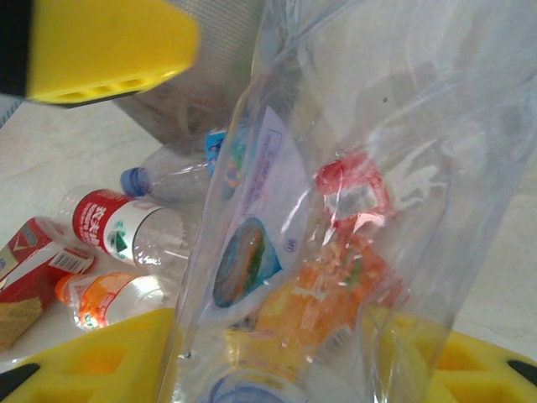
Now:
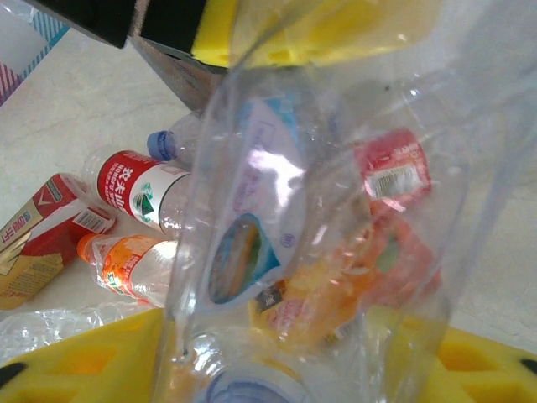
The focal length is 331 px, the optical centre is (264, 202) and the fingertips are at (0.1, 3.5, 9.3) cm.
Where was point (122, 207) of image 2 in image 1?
[97, 246]
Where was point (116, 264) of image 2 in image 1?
[92, 304]
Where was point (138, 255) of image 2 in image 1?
[113, 293]
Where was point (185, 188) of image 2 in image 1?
[156, 223]
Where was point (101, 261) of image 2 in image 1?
[77, 302]
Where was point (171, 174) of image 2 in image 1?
[143, 210]
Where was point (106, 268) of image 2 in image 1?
[83, 308]
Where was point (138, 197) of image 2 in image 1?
[111, 235]
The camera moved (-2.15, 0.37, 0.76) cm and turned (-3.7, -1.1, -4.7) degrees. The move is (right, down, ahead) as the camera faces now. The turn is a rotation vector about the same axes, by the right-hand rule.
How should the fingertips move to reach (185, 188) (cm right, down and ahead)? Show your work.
Same point in image 1: (156, 223)
Lens distortion: small
With the camera's turn undone = (156, 223) rotated by (3.7, 1.1, 4.7) degrees = (163, 193)
Disparity in x = 163 - 185 = -22 px
Pixels from centre = 163 - 264 = -101 px
Depth = (focal length · move right - pixels from centre · move ahead) / disparity = (331 · (-2.15) - (-101) · 0.76) / (-22) = (-711.65 - (-76.76)) / (-22) = -634.89 / (-22) = 28.9 cm
Right of the camera = (x - centre x) · depth / focal length = (185 - 264) · 28.9 / 331 = -6.9 cm
Down from the camera = (y - centre y) · depth / focal length = (188 - 202) · 28.9 / 331 = -1.2 cm
Offset = (right, down, depth) - fingertips = (-6.9, -1.2, 28.9) - (0.1, 3.5, 9.3) = (-7.0, -4.7, 19.6) cm
If I closed now, would that point be between the fingertips? no
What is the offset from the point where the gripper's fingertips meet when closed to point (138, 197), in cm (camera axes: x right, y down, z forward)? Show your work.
Same point in image 1: (111, 235)
Lens distortion: small
With the camera's turn undone = (111, 235) rotated by (3.7, 1.1, 4.7) degrees = (118, 201)
Disparity in x = 118 - 138 = -20 px
Pixels from centre = 118 - 264 = -146 px
Depth = (focal length · move right - pixels from centre · move ahead) / disparity = (331 · (-2.15) - (-146) · 0.76) / (-20) = (-711.65 - (-110.96)) / (-20) = -600.69 / (-20) = 30.0 cm
Right of the camera = (x - centre x) · depth / focal length = (138 - 264) · 30.0 / 331 = -11.4 cm
Down from the camera = (y - centre y) · depth / focal length = (197 - 202) · 30.0 / 331 = -0.5 cm
Offset = (right, down, depth) - fingertips = (-11.4, -0.5, 30.0) - (0.1, 3.5, 9.3) = (-11.5, -4.0, 20.7) cm
If I closed now, would that point be between the fingertips? no
